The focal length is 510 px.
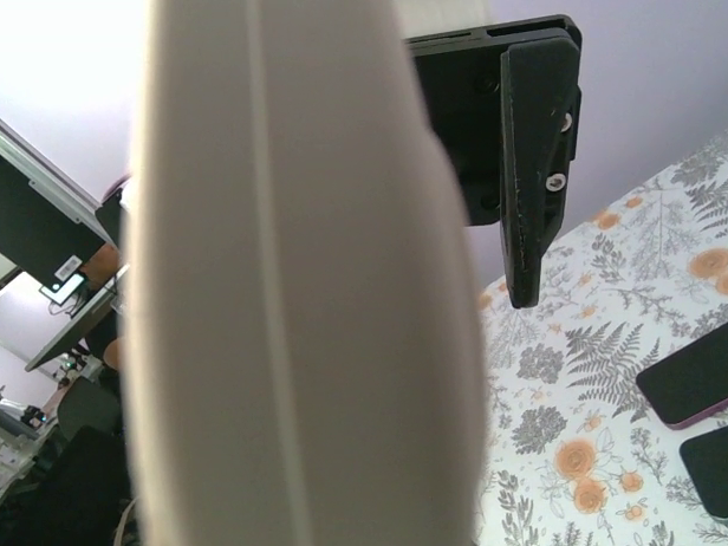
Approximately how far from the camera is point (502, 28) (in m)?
0.17

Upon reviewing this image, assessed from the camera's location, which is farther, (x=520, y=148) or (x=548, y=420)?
(x=548, y=420)

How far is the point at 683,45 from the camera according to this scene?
68.0 centimetres

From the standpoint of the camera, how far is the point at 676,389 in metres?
0.47

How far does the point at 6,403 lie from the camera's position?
3124 mm

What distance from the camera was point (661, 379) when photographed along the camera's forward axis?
484 millimetres

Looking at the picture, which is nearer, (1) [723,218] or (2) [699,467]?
(2) [699,467]

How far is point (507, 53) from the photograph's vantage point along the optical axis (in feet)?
0.50

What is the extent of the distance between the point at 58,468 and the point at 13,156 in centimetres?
93.1

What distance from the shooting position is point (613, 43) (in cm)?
68.2

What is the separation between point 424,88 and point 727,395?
42.1 cm

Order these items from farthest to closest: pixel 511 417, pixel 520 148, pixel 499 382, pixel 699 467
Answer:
pixel 499 382, pixel 511 417, pixel 699 467, pixel 520 148

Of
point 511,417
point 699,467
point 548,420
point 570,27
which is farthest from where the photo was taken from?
point 511,417

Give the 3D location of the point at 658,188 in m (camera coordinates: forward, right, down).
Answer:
(0.686, 0.386, -0.111)

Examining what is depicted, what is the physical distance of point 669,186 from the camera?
67.4 centimetres

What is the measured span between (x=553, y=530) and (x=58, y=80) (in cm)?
85.2

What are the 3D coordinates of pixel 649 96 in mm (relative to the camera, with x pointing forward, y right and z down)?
(714, 389, -241)

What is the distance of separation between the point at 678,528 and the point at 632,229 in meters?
0.38

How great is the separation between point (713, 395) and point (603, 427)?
0.320 feet

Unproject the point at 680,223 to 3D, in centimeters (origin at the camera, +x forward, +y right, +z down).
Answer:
(61.5, 37.1, -5.7)

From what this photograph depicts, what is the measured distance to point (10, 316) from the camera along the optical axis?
3543 millimetres

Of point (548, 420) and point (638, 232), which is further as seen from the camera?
point (638, 232)

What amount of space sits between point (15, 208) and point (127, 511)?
2.956ft
